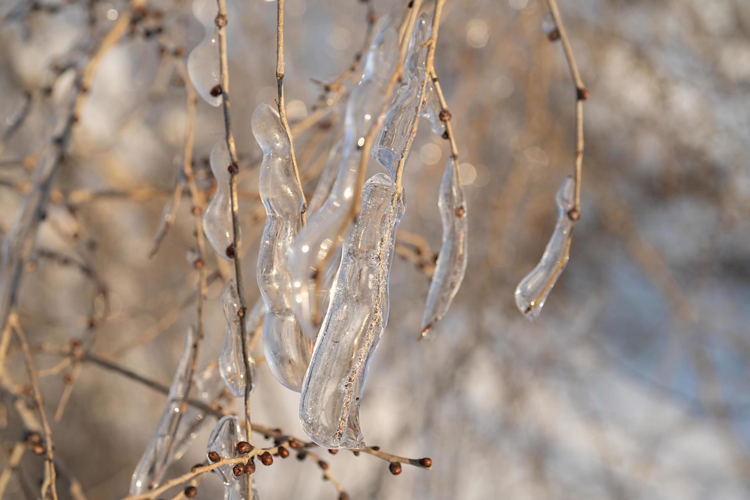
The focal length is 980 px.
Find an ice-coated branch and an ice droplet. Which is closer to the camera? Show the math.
Ice-coated branch: at (353, 322), depth ≈ 18.8 cm
Ice droplet: at (448, 250), depth ≈ 24.0 cm
Depths: 18.8 < 24.0
Answer: ice-coated branch
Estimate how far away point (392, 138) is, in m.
0.203
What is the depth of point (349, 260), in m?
0.190
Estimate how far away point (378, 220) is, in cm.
19.2
